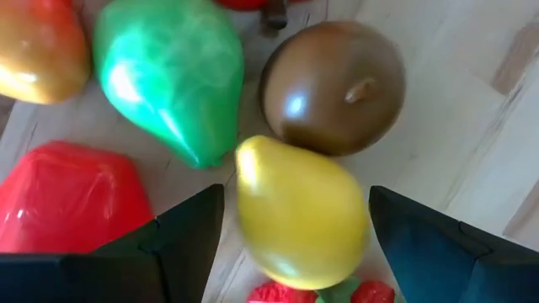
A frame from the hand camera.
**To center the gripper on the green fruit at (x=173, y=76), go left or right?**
Easy: left.

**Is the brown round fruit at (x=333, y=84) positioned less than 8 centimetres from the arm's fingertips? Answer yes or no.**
yes

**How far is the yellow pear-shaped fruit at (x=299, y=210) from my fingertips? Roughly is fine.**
Close to 0.03 metres.

